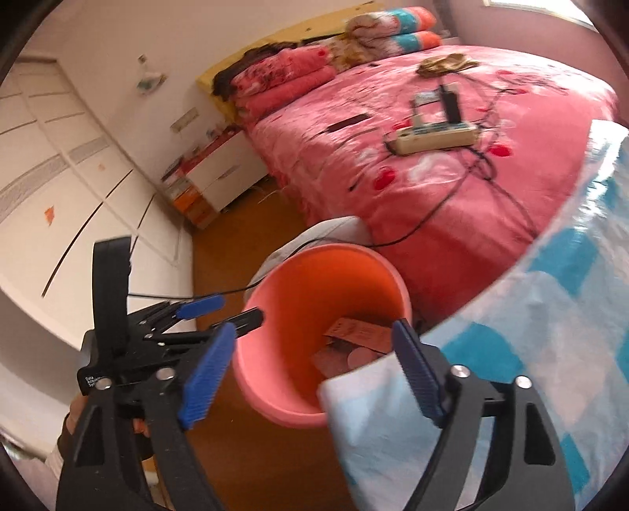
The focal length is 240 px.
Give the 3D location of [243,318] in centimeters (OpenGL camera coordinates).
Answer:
(-6.0, -4.9, -19.1)

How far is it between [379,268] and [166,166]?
2088 mm

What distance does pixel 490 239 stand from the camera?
234mm

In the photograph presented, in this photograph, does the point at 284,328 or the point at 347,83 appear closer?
the point at 284,328

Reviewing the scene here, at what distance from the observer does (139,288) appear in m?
0.960

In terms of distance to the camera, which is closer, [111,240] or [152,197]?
[111,240]

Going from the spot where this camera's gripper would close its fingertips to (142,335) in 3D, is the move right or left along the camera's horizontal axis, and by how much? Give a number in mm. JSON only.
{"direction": "left", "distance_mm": 136}

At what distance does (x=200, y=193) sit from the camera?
161.7 cm

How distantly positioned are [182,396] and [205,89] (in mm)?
2010

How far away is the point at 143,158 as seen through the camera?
4.943 feet

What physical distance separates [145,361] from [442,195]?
1.239ft

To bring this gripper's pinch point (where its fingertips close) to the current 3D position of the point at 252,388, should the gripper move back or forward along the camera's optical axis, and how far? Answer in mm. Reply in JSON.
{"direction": "forward", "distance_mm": 103}

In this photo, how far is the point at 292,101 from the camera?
128.3 cm

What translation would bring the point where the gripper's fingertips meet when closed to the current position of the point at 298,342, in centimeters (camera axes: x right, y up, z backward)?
(-3.3, -10.5, -27.0)

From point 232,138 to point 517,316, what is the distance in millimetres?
1726

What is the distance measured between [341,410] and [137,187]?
198.4 centimetres

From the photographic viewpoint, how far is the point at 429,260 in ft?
0.999

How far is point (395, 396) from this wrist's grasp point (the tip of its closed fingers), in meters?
0.062

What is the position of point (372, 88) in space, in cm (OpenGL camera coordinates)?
(24.1, 73.7, -82.9)

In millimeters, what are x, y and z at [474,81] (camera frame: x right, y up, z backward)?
(540, 610, -520)

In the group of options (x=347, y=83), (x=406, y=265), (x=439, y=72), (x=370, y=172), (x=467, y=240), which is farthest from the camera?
(x=347, y=83)

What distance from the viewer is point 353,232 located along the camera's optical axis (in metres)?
0.411

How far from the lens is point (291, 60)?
43.11 inches

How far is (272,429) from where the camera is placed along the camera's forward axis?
2.316ft

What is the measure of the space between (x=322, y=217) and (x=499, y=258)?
0.588m

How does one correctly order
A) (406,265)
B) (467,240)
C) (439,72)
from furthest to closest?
(439,72) → (406,265) → (467,240)

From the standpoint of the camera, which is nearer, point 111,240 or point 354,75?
point 111,240
